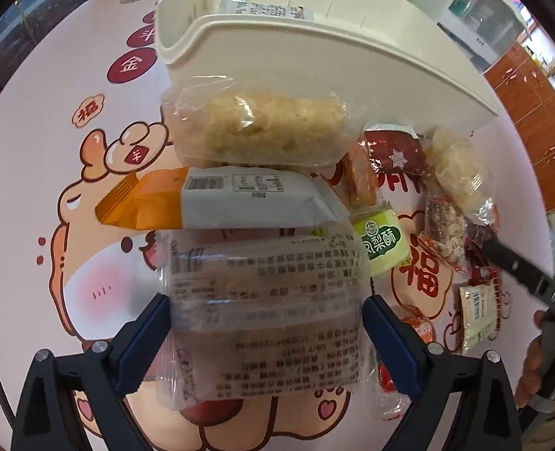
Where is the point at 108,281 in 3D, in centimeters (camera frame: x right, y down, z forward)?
(-10.7, 3.5, 11.9)

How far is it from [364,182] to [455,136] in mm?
107

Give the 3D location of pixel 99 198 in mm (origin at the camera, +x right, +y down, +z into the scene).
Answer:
(-123, -20, 131)

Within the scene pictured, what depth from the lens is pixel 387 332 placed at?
8.1cm

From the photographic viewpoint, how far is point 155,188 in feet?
0.348

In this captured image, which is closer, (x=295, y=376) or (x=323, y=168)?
(x=295, y=376)

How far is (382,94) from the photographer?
0.147 m

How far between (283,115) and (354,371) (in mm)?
128

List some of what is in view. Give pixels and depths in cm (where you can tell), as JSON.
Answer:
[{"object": "rice crisp packet", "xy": [266, 123], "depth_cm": 10.9}, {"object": "clear printed packet", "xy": [274, 262]}, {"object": "white bin", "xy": [325, 58], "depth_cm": 11.5}, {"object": "white packet", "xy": [262, 8]}]

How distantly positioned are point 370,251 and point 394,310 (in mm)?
54

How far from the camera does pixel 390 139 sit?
17.0 cm

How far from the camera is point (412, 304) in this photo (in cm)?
15.6

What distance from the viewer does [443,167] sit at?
0.440 feet

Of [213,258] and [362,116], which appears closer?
[213,258]

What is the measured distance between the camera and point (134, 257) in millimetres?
127

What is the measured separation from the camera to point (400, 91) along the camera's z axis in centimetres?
14.0

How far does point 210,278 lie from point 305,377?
6.1 centimetres

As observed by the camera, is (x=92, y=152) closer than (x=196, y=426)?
No
